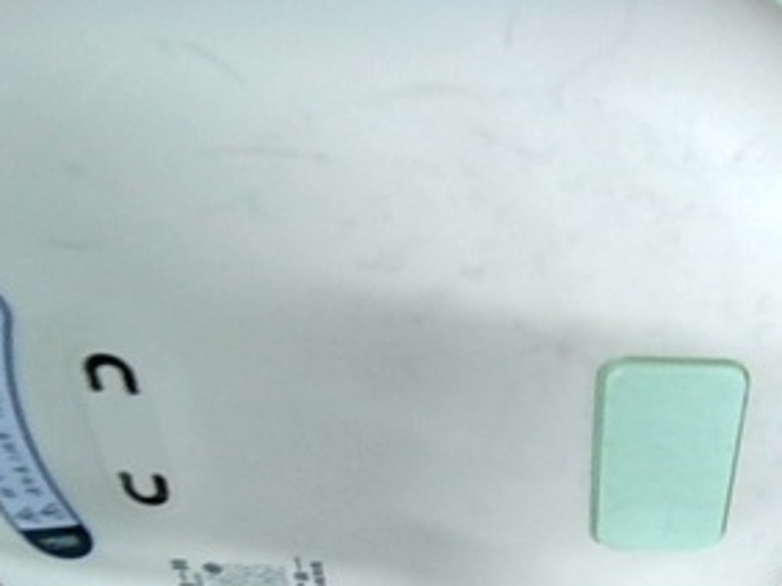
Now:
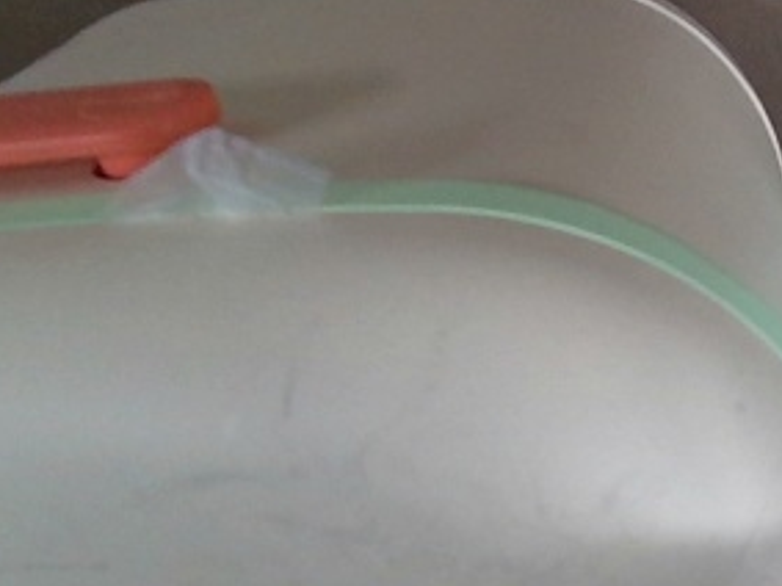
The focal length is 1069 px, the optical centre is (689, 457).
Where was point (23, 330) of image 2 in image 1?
out of view
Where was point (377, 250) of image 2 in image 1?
out of view
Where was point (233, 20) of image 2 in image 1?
out of view
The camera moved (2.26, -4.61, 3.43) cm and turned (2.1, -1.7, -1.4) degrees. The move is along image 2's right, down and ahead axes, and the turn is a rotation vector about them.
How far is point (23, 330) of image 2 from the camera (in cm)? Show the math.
Same point in image 1: out of view, so can't triangulate
Depth: about 11.2 cm
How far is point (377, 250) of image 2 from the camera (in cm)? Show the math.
Same point in image 1: out of view, so can't triangulate
Depth: about 11.8 cm
